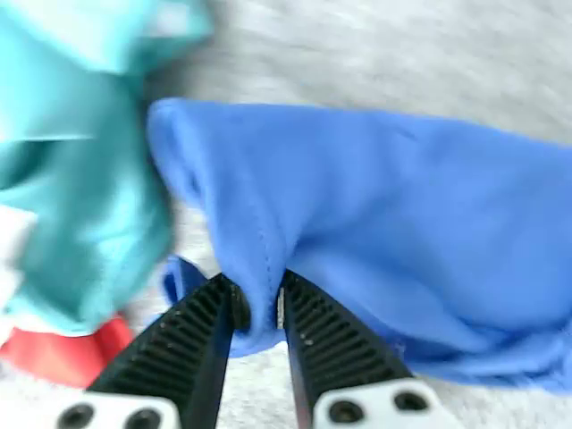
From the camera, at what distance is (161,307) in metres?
0.207

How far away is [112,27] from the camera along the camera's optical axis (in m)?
0.137

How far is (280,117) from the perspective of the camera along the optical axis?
0.150m

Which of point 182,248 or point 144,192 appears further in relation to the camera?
point 182,248

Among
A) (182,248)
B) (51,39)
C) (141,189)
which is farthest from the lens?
(182,248)

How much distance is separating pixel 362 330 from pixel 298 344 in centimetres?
1.6

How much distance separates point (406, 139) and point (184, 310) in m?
0.101

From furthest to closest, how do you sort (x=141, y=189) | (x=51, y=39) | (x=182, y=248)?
1. (x=182, y=248)
2. (x=141, y=189)
3. (x=51, y=39)

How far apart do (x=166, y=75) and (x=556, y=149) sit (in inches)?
5.93

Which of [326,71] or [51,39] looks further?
[326,71]

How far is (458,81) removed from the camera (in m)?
0.165

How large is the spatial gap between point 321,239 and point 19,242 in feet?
0.339

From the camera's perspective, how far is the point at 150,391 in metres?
0.079

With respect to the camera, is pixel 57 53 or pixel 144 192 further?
pixel 144 192

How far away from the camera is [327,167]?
0.151 metres

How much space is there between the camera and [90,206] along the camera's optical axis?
0.492 feet

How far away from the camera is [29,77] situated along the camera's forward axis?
129 mm

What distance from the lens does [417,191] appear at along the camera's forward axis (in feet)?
0.508

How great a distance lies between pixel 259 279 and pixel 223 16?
100 millimetres

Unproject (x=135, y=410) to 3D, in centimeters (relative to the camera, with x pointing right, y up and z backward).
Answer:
(-2.4, -3.5, -7.1)

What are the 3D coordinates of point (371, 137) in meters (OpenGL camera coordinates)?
(0.036, 0.027, -0.151)

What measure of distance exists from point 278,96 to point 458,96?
0.074 m

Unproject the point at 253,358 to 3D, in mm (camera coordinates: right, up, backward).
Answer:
(-11, -81, -220)
